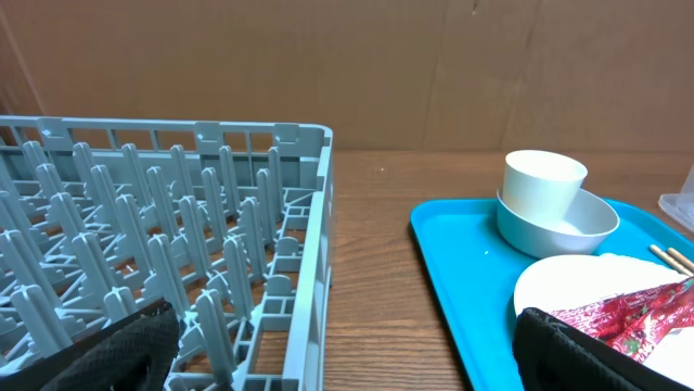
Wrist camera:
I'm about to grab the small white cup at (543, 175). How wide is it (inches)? It's about 2.8 in across.
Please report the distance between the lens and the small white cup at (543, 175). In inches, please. Roughly 14.5 in from the viewpoint.
